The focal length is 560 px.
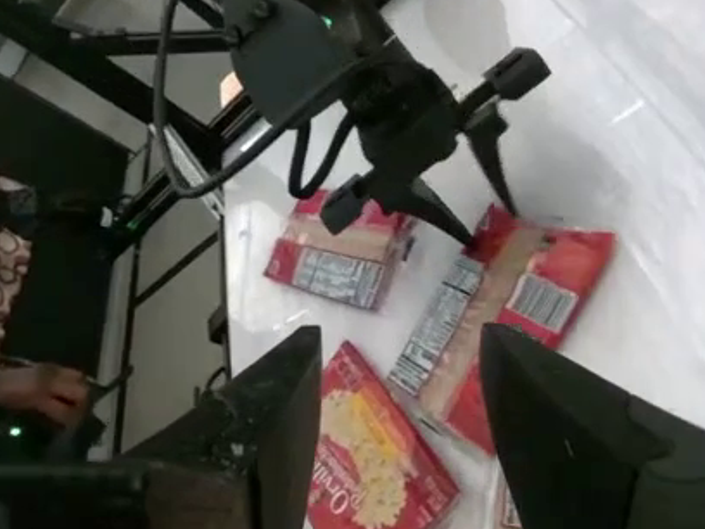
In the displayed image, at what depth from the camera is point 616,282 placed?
1.132ft

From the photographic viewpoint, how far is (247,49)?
11.76 inches

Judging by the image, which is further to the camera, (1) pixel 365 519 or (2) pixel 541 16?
(2) pixel 541 16

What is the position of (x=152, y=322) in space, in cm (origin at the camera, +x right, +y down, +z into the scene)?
(-92.1, 26.6, 256.5)

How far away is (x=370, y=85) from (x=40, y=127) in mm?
3262

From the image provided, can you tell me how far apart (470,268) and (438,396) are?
9.4 cm

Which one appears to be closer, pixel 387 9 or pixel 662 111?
pixel 662 111

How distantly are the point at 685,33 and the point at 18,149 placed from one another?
3180 mm

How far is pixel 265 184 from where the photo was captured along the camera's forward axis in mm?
664

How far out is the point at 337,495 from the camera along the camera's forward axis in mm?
399

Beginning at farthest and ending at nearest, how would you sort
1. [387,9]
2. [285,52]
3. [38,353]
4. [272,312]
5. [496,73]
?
[38,353]
[387,9]
[272,312]
[496,73]
[285,52]

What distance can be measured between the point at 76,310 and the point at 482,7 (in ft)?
8.693

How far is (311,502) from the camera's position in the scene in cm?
41.2

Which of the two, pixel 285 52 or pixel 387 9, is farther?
pixel 387 9

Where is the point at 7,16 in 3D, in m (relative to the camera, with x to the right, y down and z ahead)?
(-0.367, -0.264, 0.577)

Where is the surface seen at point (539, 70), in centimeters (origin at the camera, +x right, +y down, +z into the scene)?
(11.7, -12.2, 34.7)

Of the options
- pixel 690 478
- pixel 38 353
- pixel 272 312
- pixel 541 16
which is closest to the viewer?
pixel 690 478

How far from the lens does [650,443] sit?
0.062m

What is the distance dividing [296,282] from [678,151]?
0.329 m

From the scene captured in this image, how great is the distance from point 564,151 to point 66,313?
2.700 meters

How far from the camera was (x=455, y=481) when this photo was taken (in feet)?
1.173

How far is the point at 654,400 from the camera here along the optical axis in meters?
0.305

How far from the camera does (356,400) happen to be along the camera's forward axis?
1.397 feet
